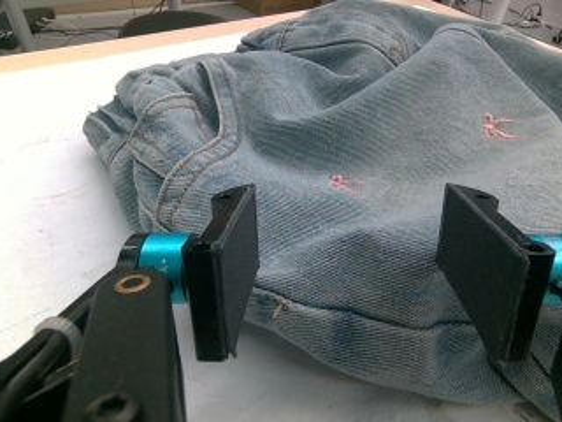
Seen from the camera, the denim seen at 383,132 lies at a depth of 0.17 m.
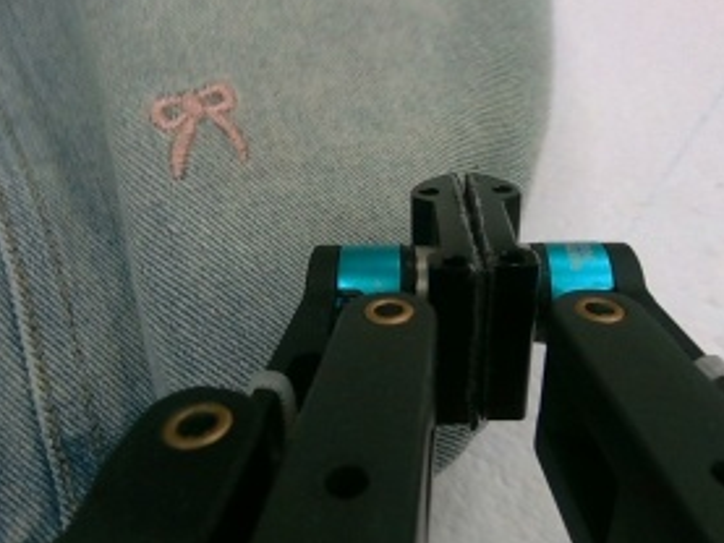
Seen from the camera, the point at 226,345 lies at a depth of 0.12 m.
